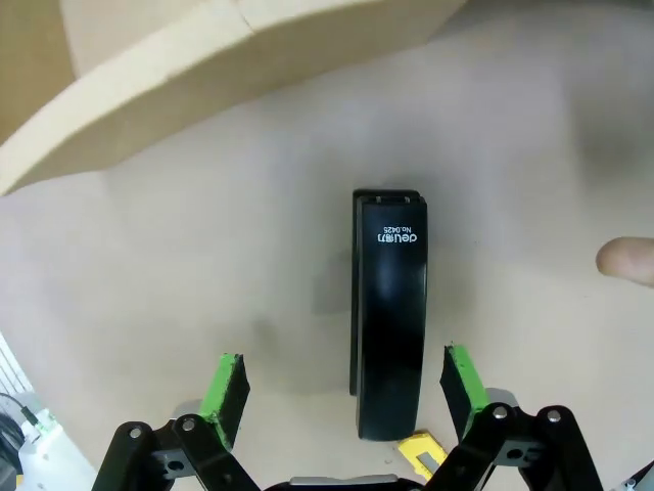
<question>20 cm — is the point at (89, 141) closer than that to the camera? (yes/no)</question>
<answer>yes</answer>
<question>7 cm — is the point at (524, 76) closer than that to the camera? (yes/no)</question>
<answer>no</answer>
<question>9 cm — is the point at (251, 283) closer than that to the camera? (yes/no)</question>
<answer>no</answer>
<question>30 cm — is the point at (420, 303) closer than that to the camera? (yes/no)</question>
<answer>yes</answer>
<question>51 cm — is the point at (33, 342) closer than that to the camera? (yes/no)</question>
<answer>yes</answer>
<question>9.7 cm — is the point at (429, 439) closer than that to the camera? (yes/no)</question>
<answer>no</answer>
